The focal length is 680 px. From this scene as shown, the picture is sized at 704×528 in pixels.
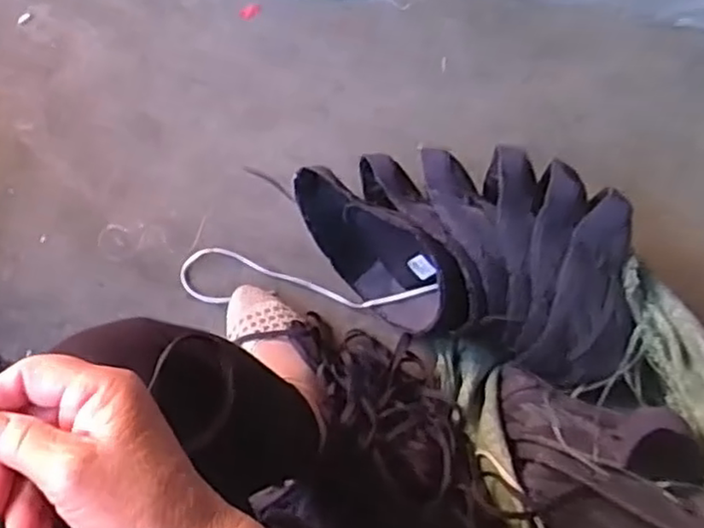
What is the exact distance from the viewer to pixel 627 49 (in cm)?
110.0

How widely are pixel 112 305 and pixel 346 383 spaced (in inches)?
11.17

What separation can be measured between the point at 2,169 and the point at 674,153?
3.012ft

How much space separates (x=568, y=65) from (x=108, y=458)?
956 millimetres

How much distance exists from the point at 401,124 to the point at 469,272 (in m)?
0.309

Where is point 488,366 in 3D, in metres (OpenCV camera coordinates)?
(0.146, 0.115, 0.832)

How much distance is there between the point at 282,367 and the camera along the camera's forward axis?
0.747 meters

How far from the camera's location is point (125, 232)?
80.1cm

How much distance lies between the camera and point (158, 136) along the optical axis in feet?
2.811

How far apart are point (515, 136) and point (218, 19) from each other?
0.446m

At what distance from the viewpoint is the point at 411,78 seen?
0.996 meters

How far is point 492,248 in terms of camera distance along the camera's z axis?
0.762 metres

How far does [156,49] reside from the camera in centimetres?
89.8

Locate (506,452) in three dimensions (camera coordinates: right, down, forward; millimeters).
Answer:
(142, 183, 725)

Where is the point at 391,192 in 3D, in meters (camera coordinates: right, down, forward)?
(0.038, -0.083, 0.790)

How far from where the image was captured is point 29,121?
2.724 feet

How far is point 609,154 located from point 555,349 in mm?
348

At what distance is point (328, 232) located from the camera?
836 millimetres
